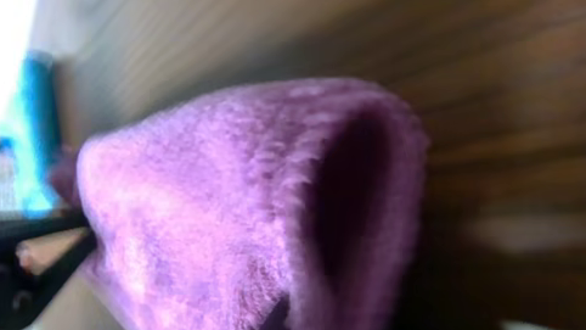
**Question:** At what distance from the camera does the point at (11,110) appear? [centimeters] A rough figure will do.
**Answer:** 44 cm

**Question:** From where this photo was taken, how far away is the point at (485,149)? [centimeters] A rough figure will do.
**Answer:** 7 cm

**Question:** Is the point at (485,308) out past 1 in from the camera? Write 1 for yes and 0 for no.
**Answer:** 1

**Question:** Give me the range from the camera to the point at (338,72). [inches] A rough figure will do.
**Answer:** 4 in

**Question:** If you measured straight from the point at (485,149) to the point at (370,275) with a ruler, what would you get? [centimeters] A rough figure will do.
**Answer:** 3 cm

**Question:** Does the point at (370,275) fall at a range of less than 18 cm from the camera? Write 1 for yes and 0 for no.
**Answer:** 1

